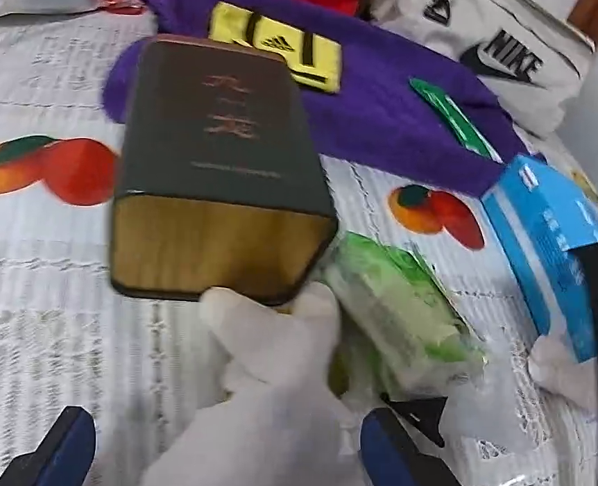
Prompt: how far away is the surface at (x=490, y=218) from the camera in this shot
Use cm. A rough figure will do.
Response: 31

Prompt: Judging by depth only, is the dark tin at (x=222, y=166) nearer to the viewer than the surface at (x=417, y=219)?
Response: yes

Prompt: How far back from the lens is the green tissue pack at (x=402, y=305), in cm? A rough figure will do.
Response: 16

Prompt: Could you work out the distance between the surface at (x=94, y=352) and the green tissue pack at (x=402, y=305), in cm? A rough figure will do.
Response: 12

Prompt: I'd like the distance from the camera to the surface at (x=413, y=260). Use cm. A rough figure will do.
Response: 19

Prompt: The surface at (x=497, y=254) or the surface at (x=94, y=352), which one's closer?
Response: surface at (x=94, y=352)

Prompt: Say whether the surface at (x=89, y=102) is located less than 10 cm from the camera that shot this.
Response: no

